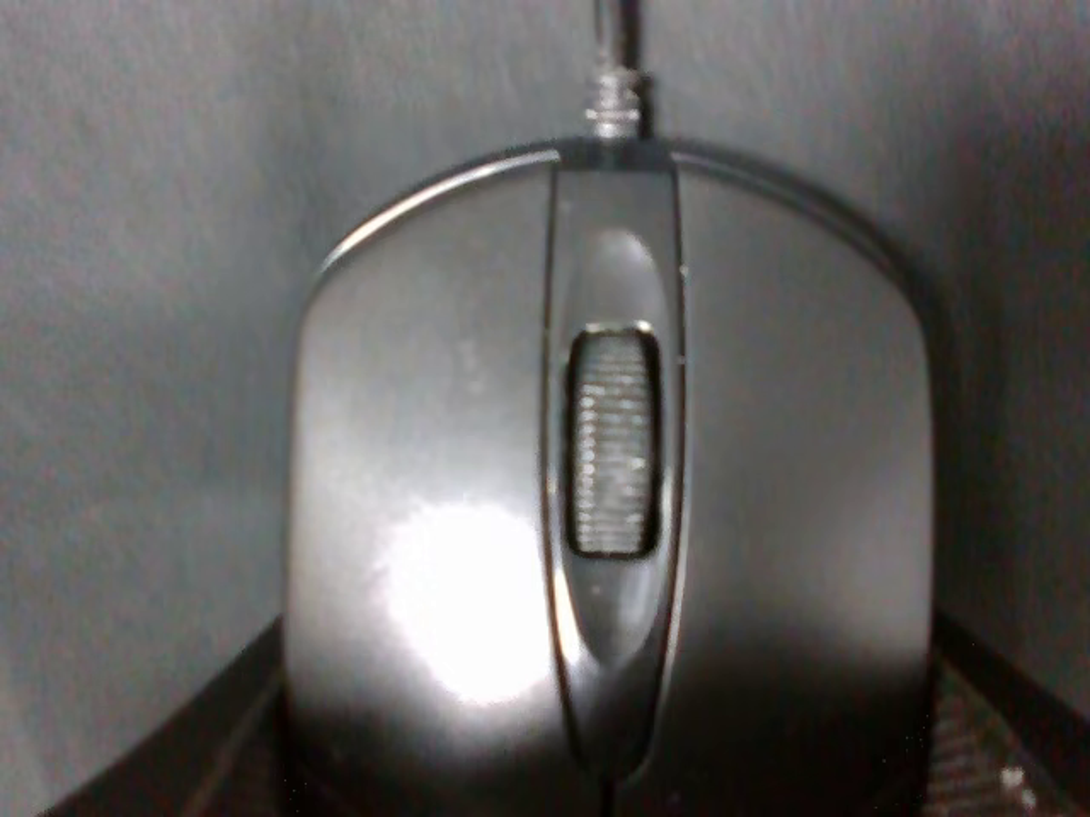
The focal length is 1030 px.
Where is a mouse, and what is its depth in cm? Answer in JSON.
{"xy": [610, 485], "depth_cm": 9.0}
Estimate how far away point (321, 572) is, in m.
0.090
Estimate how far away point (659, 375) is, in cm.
9.0
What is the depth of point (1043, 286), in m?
0.118
